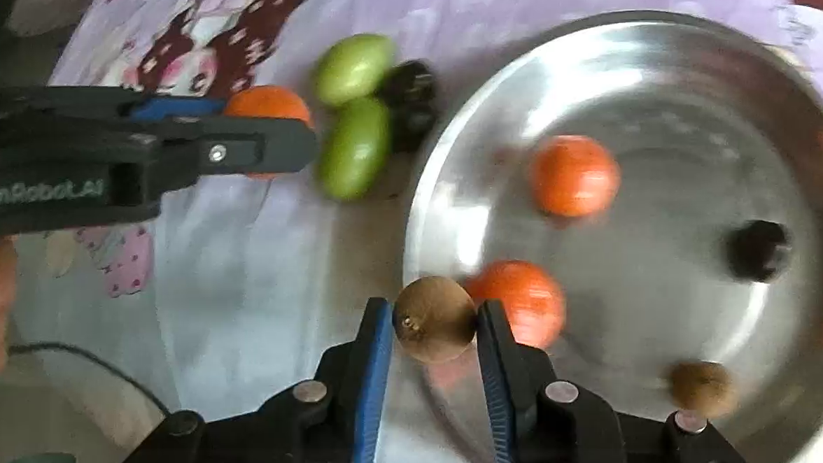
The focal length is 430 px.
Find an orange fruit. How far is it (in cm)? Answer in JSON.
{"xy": [532, 296], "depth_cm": 16.1}
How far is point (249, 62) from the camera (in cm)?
28.9
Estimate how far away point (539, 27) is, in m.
0.23
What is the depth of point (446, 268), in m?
0.19
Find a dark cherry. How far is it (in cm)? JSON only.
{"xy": [761, 243], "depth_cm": 14.8}
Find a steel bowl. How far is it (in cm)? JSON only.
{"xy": [719, 136], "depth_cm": 18.3}
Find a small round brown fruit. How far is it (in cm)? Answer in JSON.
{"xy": [434, 312], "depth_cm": 11.7}
